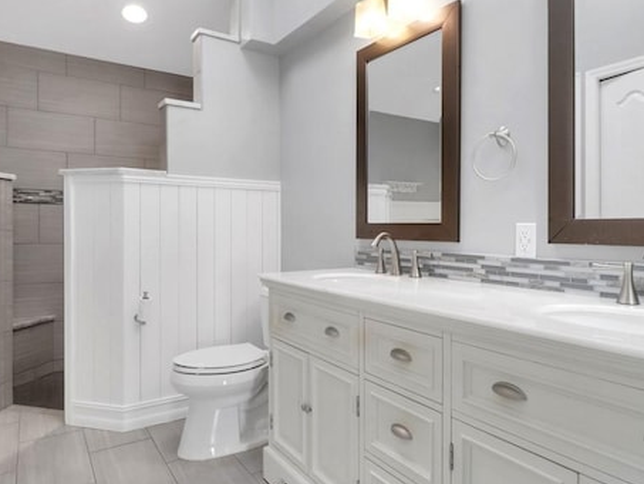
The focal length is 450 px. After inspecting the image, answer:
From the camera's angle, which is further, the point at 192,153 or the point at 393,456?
the point at 192,153

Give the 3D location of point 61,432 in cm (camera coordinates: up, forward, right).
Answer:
(-100, 231, -137)

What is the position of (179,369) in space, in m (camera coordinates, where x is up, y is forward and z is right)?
(-0.59, 2.07, -0.66)

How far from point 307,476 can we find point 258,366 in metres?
0.65

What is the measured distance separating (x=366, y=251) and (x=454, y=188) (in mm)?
607

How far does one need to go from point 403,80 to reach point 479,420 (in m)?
1.47

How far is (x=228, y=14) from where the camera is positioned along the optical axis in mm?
3173

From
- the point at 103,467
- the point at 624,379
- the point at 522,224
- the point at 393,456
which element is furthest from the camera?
the point at 103,467

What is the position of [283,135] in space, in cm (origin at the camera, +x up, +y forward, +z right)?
(68, 288, -25)

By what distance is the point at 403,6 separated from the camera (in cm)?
190

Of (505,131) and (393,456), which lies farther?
(505,131)

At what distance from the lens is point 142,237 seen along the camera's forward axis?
2.42 meters

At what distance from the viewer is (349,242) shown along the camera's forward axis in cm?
235

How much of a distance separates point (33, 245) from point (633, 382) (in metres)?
3.54

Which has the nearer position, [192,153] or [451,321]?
[451,321]

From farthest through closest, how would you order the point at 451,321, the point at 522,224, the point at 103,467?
the point at 103,467, the point at 522,224, the point at 451,321

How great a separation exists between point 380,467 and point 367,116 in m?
1.54

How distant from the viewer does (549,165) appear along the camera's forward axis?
1.45 metres

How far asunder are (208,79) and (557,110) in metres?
1.94

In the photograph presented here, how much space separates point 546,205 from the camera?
1.48 metres

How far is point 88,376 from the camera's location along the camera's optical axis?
7.88ft

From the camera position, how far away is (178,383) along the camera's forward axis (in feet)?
6.73

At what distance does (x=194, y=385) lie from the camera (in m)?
2.02
